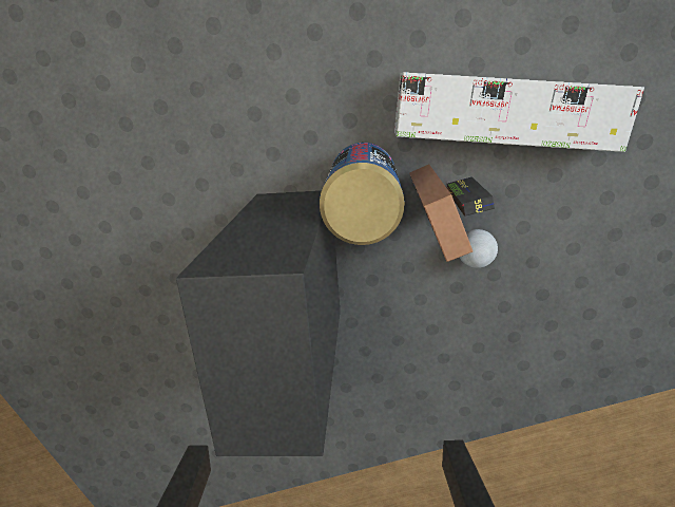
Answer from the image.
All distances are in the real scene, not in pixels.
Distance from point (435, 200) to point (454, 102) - 109 millimetres
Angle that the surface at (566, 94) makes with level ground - 0°
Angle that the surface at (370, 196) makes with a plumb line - 90°
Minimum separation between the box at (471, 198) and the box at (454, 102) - 39 millimetres
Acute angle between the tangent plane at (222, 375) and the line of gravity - 90°
